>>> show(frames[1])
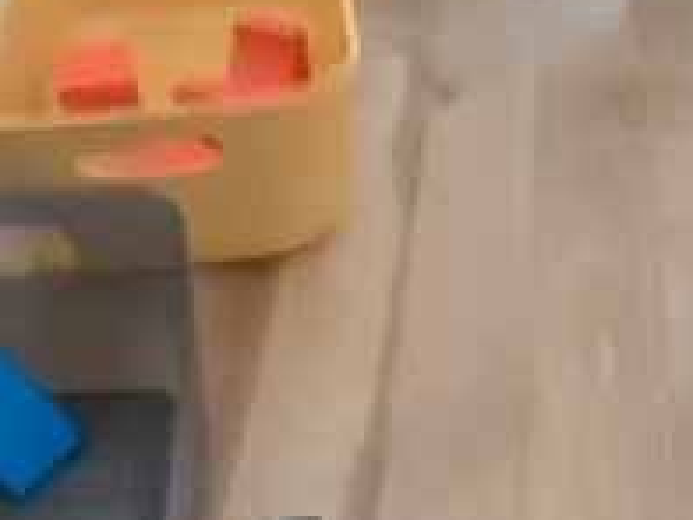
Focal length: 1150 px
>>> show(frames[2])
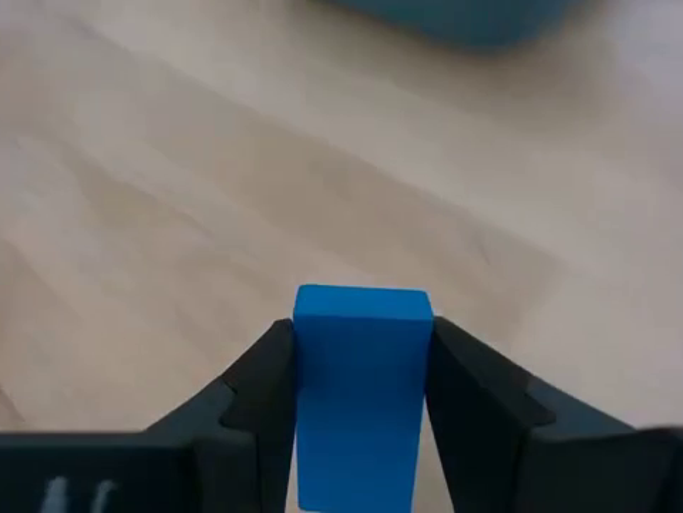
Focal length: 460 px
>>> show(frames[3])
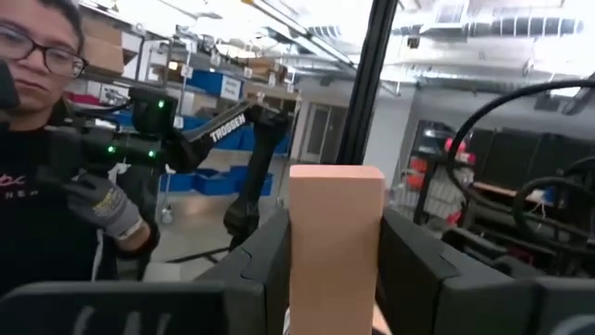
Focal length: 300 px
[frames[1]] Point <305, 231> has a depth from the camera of 421 mm.
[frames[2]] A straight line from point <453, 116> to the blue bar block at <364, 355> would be 145 mm long.
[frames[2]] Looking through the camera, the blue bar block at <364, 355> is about 98 mm away.
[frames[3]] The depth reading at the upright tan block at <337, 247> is 108 mm.
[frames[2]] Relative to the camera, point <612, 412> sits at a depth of 150 mm.
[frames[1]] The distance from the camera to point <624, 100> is 483 mm.
